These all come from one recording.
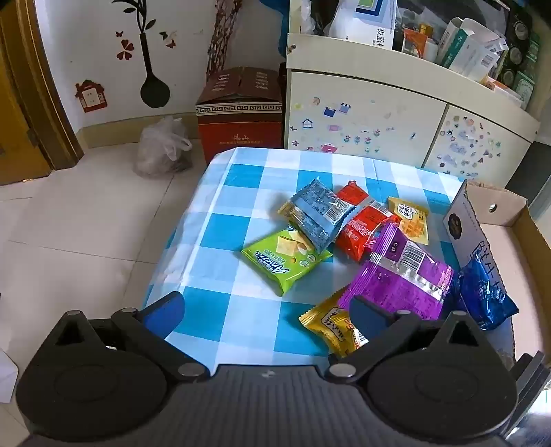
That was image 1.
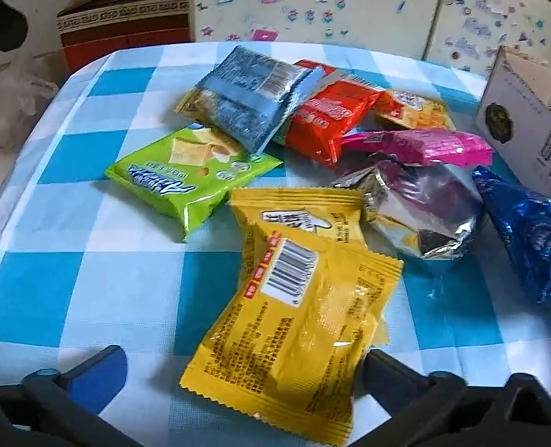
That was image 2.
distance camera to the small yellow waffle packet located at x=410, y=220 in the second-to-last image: 0.310 m
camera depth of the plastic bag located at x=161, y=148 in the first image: 0.695 m
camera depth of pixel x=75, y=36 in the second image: 0.456 m
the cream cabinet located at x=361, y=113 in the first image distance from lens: 0.352 m
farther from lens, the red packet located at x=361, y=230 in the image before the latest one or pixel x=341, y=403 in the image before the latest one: The red packet located at x=361, y=230 in the image before the latest one
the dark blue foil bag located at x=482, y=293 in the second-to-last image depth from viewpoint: 0.177 m
